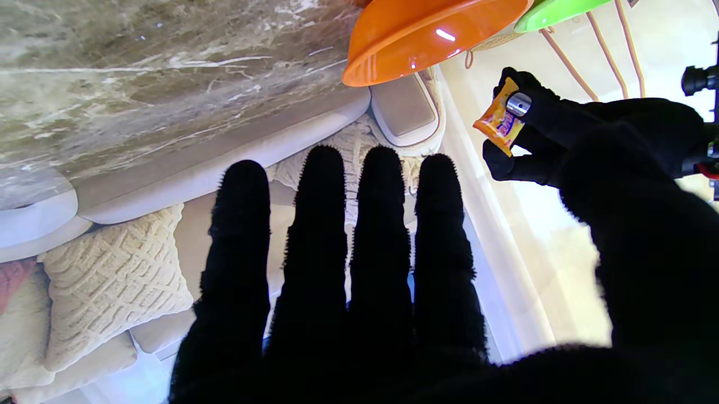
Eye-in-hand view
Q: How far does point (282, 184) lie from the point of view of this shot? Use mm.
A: 527 mm
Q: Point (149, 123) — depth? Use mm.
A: 333 mm
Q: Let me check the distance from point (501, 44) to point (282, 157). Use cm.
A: 47.1 cm
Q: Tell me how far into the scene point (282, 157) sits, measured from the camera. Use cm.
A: 52.5 cm
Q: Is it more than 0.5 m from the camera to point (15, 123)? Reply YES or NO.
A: NO
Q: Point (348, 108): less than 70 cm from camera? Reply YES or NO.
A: YES
